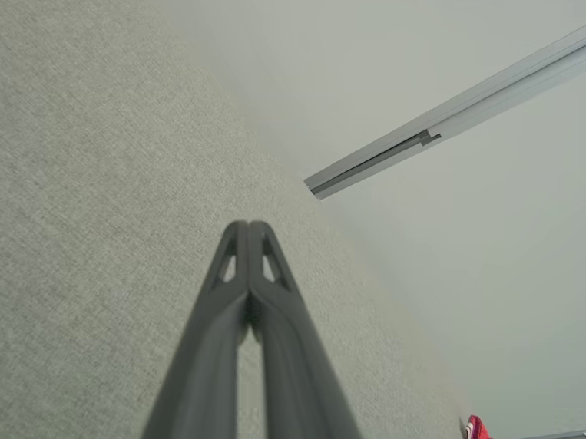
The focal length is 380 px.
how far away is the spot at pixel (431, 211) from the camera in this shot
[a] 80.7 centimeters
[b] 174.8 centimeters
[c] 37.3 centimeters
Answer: a
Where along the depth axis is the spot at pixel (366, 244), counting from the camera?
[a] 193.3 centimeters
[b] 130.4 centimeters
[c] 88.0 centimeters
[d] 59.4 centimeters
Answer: c
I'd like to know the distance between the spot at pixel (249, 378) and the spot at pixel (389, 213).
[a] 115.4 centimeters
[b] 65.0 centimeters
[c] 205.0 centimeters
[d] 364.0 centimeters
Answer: b
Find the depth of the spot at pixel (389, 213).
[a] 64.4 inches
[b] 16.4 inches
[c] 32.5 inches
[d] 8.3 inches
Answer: c
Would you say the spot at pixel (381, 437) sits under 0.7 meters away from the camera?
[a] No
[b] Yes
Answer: b
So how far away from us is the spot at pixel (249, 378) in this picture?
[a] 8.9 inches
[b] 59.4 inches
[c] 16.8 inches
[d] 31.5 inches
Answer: a
